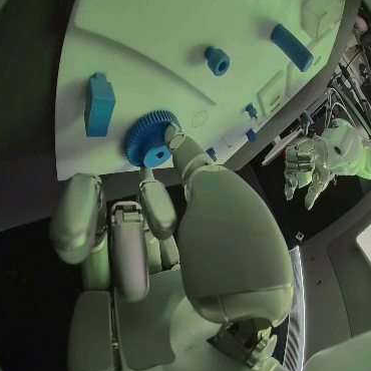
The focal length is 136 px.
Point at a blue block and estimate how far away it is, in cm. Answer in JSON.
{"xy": [98, 102], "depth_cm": 5.1}
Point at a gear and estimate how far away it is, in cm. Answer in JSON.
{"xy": [152, 136], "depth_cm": 11.2}
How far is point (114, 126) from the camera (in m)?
0.098
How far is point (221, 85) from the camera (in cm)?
10.5
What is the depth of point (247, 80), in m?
0.116
